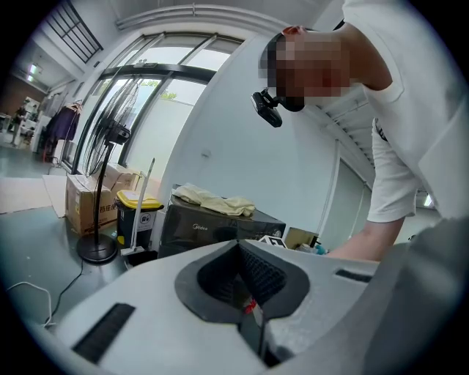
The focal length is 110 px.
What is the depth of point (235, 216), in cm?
40.3
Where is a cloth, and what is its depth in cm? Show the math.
Location: (237, 206)
Edges: (173, 190), (253, 211)
Size in pixels = √((253 - 173)² + (211 - 190)²) = 83 px
Real size ≈ 34.4 cm
Distance = focal length × real size / size in pixels = 110 × 34.4 / 83 = 45.6 cm
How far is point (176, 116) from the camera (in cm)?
145.2
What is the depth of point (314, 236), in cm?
138.7
